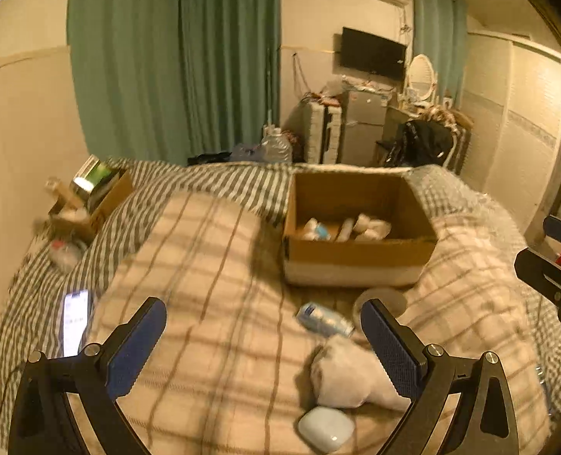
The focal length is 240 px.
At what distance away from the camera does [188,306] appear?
24.3 centimetres

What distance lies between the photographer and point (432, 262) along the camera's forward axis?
1.148 ft

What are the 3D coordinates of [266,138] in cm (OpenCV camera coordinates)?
(-10.1, -68.4, 172.9)

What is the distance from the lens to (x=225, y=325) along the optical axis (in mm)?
230

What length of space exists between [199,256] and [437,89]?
2.961m

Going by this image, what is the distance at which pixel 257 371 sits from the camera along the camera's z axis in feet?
0.638

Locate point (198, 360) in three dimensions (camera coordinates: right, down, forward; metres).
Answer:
(-0.075, 0.126, 0.189)

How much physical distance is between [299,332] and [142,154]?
4.453ft

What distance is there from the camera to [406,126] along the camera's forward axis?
4.238 ft

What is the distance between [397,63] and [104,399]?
2769mm

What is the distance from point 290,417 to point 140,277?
0.783ft

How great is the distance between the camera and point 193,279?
269 mm

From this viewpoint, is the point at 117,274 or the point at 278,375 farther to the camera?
the point at 117,274

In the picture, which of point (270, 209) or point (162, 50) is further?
point (162, 50)

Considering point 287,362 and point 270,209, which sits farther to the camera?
point 270,209

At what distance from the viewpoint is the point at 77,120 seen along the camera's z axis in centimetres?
52.4

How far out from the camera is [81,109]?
57.6cm

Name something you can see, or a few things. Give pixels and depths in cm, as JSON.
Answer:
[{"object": "open cardboard box", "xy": [357, 254], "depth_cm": 29.0}, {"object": "lit phone", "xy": [75, 321], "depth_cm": 27.0}, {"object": "rolled white sock", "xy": [349, 377], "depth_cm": 17.8}, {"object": "small blue-white packet", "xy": [324, 319], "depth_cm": 27.9}, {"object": "white earbud case", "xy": [324, 429], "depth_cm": 14.4}]
